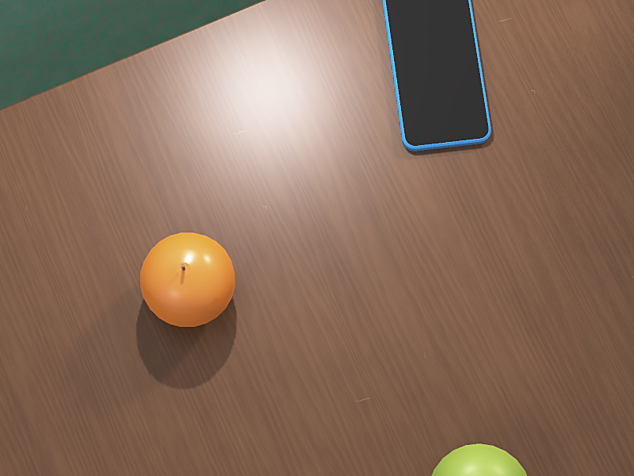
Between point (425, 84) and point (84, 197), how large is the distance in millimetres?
282

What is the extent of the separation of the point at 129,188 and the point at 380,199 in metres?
0.195

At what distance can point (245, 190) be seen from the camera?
1157mm

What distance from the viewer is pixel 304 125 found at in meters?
1.171

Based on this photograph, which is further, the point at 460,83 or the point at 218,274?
the point at 460,83

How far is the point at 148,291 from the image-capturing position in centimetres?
108.4

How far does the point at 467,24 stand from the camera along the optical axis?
1184 mm

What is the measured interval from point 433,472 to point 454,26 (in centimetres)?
35.9

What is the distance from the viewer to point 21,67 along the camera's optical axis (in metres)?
1.463

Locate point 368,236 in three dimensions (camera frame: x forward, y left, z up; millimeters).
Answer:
(1147, -39, 2)

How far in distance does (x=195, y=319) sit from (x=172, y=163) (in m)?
0.143

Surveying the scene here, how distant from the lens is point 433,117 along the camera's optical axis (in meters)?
1.163

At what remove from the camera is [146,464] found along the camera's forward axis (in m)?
1.101

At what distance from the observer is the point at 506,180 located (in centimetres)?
115.8

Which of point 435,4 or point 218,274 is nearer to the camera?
point 218,274

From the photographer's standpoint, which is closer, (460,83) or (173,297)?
(173,297)

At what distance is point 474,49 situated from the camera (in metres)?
1.178

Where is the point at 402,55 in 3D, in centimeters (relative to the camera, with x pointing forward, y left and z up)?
(117.7, -6.7, 14.4)

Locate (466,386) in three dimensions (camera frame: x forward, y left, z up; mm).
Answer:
(1115, -112, -111)

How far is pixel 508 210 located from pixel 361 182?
0.380 feet

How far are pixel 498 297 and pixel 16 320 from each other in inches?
14.48
